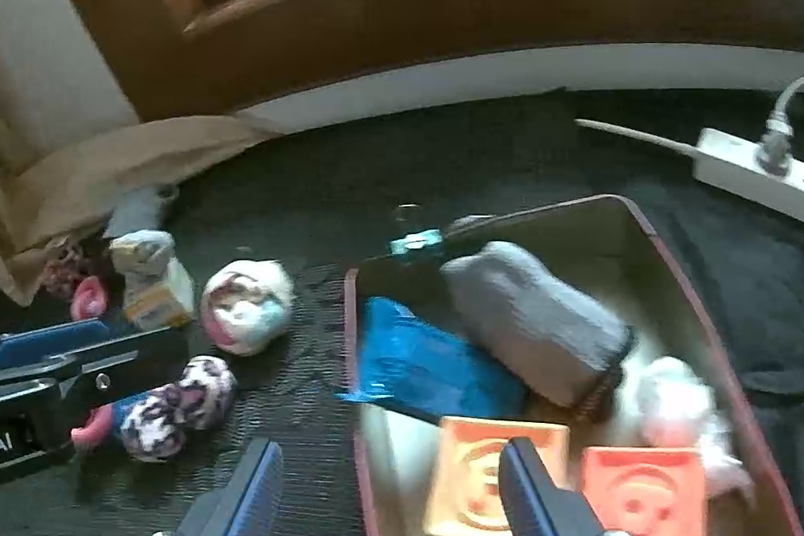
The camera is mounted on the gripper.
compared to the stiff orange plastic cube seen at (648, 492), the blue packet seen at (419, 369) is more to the left in this shot.
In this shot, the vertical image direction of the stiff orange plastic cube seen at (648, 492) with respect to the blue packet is down.
